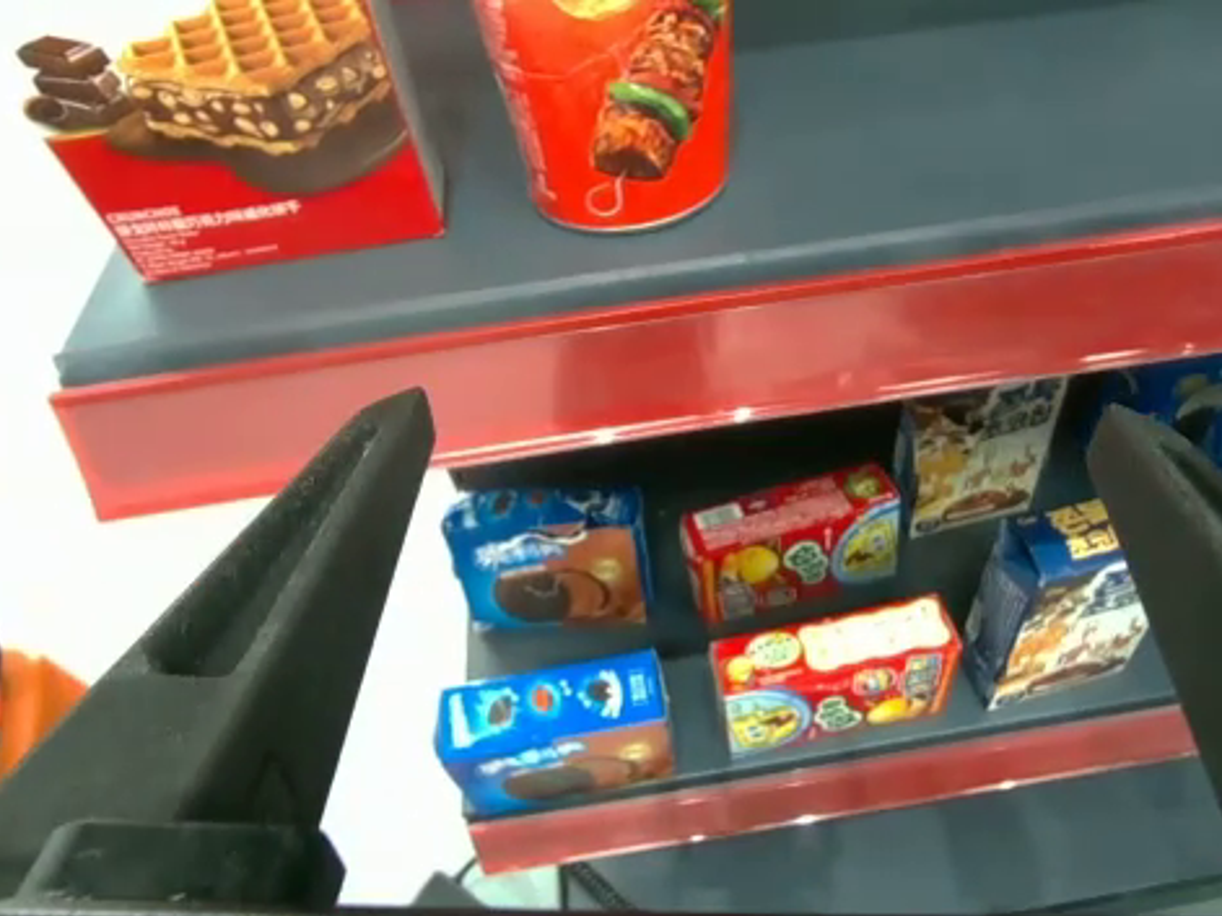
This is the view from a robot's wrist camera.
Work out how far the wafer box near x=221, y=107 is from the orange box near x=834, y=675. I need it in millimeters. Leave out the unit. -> 429
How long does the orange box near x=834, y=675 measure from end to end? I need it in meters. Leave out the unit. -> 0.151
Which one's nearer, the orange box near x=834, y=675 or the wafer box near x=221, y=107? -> wafer box
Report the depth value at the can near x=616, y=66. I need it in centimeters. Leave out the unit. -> 23.1
